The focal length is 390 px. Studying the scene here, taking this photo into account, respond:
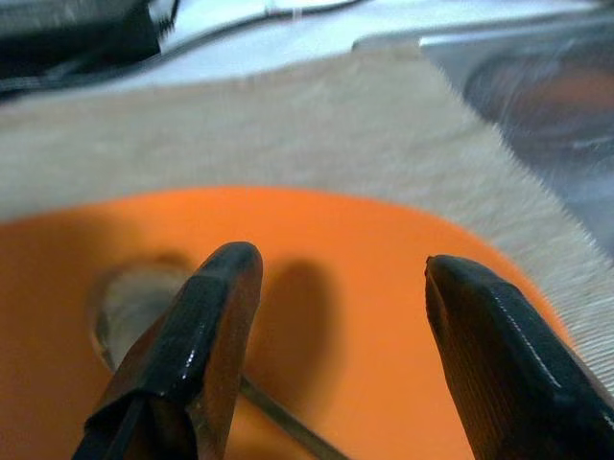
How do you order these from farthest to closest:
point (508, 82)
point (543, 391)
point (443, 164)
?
point (508, 82) → point (443, 164) → point (543, 391)

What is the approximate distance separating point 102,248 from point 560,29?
0.371 metres

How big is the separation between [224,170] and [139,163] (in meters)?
0.045

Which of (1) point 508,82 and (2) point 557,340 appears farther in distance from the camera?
(1) point 508,82

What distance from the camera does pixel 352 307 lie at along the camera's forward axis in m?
0.137

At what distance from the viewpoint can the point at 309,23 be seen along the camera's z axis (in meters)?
0.311

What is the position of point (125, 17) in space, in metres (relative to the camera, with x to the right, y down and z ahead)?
(-0.123, -0.145, 0.253)

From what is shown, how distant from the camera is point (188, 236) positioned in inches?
6.23

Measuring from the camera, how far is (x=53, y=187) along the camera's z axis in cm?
18.4

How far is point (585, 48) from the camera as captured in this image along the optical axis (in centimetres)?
31.7

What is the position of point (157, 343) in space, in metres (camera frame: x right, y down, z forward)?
(-0.025, 0.018, 0.063)

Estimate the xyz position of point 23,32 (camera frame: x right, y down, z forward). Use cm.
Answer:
(-17.9, -12.7, 23.8)

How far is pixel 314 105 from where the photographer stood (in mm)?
232

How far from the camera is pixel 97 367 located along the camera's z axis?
0.126 meters

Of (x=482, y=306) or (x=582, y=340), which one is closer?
(x=482, y=306)

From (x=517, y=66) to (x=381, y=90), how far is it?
0.462 feet

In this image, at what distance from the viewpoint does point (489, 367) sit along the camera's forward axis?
0.223 feet

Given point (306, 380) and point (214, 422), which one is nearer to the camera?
point (214, 422)

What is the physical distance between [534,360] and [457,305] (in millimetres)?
23

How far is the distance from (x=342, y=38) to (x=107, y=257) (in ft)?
0.786

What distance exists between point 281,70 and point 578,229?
19.6 centimetres

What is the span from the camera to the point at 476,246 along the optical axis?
0.513 ft

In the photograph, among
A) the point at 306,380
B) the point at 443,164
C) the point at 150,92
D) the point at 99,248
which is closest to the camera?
the point at 306,380
